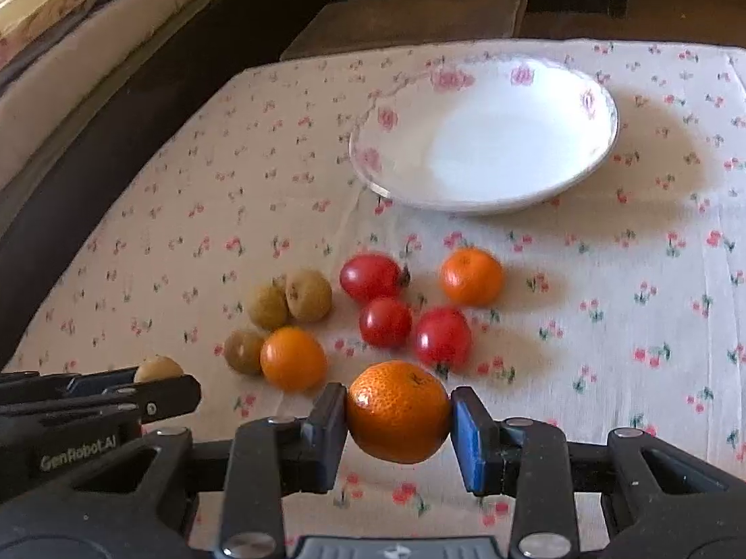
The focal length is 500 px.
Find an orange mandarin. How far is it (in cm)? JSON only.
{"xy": [399, 410], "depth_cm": 12.8}
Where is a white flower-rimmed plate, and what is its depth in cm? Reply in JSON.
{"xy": [487, 150], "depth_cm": 34.7}
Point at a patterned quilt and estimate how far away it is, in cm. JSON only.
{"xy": [21, 15], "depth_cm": 35.9}
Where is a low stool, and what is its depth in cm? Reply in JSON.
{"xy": [412, 15], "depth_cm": 54.1}
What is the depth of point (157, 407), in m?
0.201
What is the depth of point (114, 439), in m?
0.151
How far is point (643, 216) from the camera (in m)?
0.281
